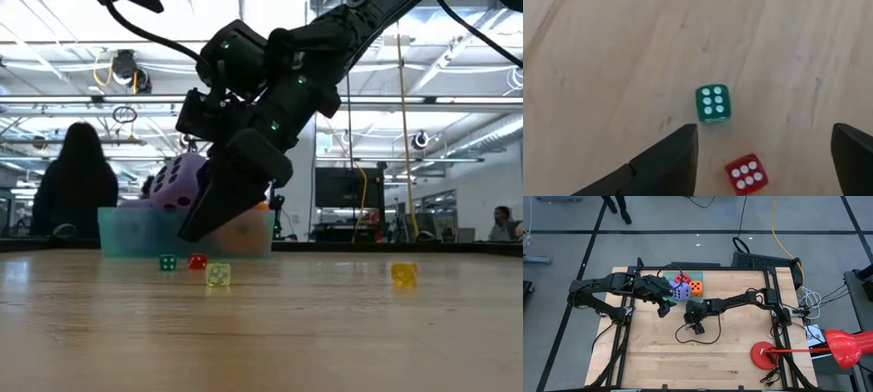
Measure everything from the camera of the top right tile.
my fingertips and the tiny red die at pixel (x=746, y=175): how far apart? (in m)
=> Roughly 0.023 m.
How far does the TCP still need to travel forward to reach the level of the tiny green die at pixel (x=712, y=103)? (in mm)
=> Roughly 23 mm.
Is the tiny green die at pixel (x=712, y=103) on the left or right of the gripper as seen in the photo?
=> Left.
